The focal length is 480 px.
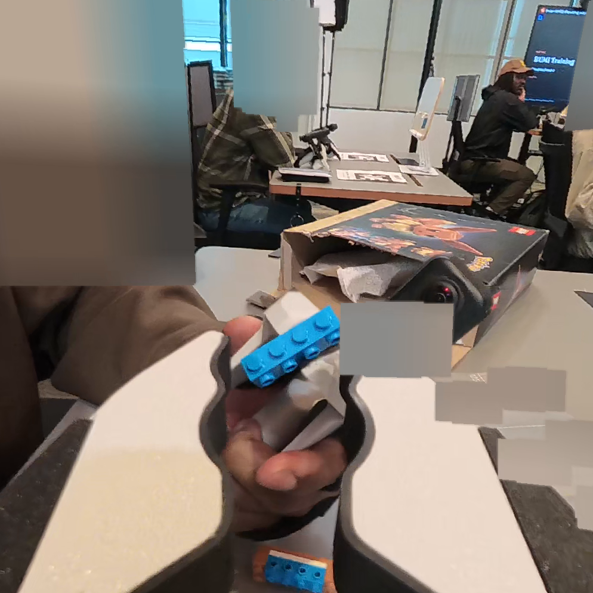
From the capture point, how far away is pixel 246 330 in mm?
210

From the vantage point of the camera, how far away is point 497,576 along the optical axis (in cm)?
6.3

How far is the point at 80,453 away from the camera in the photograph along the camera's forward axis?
8.1 centimetres

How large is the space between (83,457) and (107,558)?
0.89 inches

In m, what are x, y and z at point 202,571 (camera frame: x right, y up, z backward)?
(-0.014, -0.040, -0.065)

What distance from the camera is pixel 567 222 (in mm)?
2136

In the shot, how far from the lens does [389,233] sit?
2.094ft

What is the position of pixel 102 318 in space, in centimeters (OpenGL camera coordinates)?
(-15.3, -2.0, -37.5)

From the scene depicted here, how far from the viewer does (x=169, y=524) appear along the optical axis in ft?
0.224

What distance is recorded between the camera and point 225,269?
2.308 ft

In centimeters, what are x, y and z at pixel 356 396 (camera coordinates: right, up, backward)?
(1.3, -2.2, -10.1)

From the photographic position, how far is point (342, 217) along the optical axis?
697mm

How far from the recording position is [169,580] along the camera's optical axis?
0.199ft
